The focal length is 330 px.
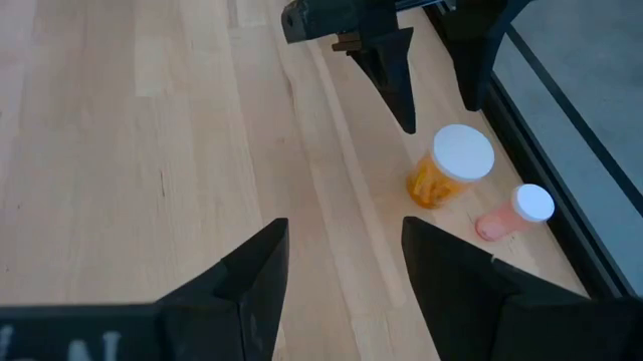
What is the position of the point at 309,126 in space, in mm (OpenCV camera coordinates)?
(-12, -51, 308)

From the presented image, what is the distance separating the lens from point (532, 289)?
2.39 inches

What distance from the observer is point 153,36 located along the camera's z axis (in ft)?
1.120

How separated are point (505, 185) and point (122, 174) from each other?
33.6 cm

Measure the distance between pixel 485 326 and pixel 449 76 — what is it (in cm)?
34.0

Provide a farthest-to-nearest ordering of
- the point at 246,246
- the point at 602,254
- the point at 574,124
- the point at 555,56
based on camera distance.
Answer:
the point at 555,56, the point at 574,124, the point at 602,254, the point at 246,246

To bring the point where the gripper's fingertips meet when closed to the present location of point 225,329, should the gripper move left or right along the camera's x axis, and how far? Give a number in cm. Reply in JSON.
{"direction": "left", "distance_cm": 2.6}

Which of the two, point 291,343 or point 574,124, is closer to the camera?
point 291,343

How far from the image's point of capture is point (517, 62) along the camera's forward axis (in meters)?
1.622

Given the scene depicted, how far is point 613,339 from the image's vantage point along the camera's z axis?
0.040 m

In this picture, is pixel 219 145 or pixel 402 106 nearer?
pixel 402 106

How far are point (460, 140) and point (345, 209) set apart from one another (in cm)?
10.4

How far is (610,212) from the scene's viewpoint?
1274 millimetres

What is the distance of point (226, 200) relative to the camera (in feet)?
0.876

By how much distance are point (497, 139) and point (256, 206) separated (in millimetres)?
241

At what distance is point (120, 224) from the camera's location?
250 millimetres

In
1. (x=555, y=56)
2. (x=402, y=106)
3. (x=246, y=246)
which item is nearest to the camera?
(x=246, y=246)

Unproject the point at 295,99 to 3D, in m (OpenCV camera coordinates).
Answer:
(-0.026, -0.079, 0.321)

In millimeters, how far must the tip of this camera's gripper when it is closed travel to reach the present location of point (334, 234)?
155

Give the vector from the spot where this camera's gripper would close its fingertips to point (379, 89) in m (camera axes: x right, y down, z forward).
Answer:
(0.029, -0.081, 0.116)

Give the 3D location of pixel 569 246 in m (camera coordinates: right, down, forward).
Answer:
(0.204, 0.055, 0.267)

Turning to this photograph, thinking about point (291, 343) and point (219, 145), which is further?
point (219, 145)

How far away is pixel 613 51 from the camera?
5.604 feet

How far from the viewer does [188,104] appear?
1.004 feet

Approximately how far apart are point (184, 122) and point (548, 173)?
0.329m

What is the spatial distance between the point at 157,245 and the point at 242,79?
0.579 ft

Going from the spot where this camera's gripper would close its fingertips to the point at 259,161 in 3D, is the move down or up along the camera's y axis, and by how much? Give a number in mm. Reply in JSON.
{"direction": "up", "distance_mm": 35}
